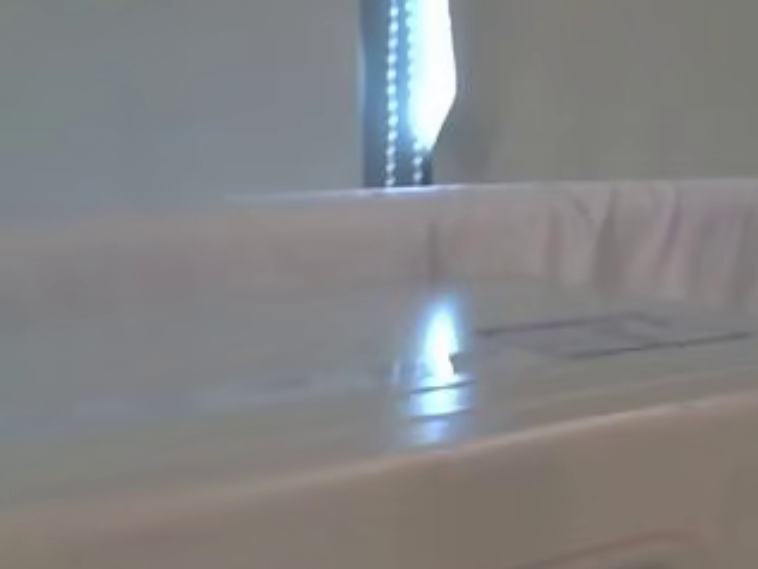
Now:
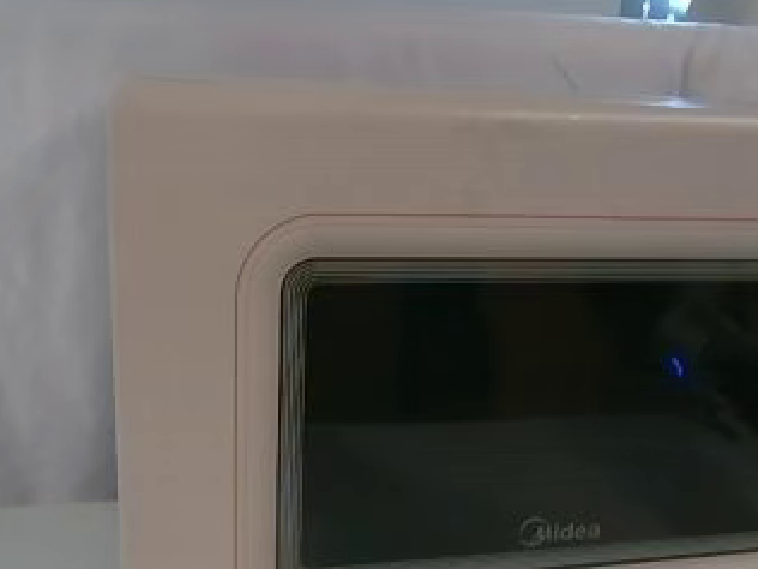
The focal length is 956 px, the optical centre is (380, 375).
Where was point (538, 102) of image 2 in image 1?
[190, 478]
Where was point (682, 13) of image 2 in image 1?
[427, 158]
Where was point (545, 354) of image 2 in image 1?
out of view
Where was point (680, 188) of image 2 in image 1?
[410, 556]
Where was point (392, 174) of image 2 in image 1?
out of view
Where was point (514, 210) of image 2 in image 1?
out of view
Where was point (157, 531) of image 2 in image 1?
out of view
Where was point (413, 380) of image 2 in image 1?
out of view
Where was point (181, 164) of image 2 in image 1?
out of view
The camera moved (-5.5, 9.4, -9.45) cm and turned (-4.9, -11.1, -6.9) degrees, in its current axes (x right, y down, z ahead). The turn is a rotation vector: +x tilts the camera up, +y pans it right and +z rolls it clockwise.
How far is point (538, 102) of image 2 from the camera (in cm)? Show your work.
In image 1: (190, 478)
Lens distortion: small
Without the rotation = (190, 478) rotated by (4.9, 11.1, 6.9) degrees = (372, 383)
Parallax in y = 383 - 102 = 281 px
Pixels from centre = 383 - 375 = 8 px
Depth = (focal length · move down - pixels from centre · move ahead) / parallax = (956 · 9.4 - 8 · (-9.45)) / 281 = (8986.4 - (-75.6)) / 281 = 9062 / 281 = 32.2 cm
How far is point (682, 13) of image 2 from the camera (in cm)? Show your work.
In image 1: (427, 158)
Lens distortion: small
Without the rotation = (427, 158) rotated by (4.9, 11.1, 6.9) degrees = (653, 81)
Parallax in y = 81 - 13 = 68 px
Pixels from centre = 81 - 375 = -294 px
Depth = (focal length · move down - pixels from centre · move ahead) / parallax = (956 · 9.4 - (-294) · (-9.45)) / 68 = (8986.4 - 2778.3) / 68 = 6208.1 / 68 = 91.3 cm
